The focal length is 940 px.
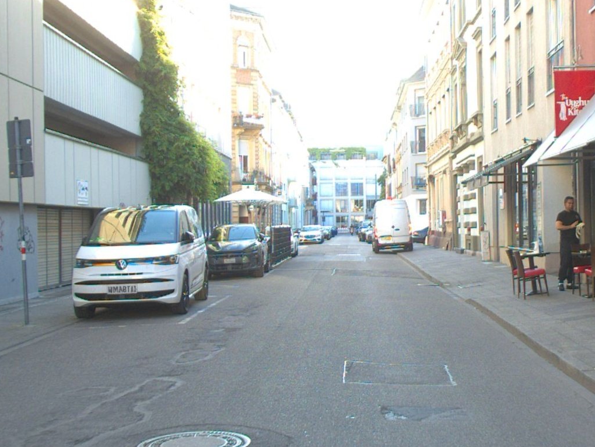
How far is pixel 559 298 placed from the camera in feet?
53.7

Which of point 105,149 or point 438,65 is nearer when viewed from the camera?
point 105,149

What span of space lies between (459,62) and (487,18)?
731 centimetres

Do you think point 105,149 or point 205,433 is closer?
point 205,433

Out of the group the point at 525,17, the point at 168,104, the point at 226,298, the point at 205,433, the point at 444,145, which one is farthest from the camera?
the point at 444,145

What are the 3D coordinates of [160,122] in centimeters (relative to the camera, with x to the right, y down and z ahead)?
(-465, -327, 3282)

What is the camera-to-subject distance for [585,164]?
61.0 ft

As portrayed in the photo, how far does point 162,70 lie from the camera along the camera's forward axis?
3273cm

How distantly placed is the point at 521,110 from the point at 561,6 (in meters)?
5.45

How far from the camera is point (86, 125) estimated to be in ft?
94.4

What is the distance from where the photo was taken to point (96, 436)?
717cm

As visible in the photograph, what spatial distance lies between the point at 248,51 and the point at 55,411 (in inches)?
2584

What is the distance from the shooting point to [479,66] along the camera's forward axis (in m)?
34.9

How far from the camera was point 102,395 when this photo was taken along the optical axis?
8917 mm

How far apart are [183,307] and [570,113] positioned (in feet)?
25.6

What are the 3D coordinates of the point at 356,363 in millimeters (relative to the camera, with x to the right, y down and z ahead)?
(663, 1494, 10533)

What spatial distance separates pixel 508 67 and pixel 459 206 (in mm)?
12763

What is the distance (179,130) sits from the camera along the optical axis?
3357 centimetres

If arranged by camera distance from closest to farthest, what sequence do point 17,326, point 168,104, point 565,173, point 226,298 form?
point 17,326 < point 226,298 < point 565,173 < point 168,104

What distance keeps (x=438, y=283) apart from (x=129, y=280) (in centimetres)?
1154

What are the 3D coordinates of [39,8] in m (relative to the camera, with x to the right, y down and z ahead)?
(-5.74, -4.59, 21.66)

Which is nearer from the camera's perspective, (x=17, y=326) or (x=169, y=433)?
(x=169, y=433)

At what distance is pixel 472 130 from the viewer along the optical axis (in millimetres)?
36009
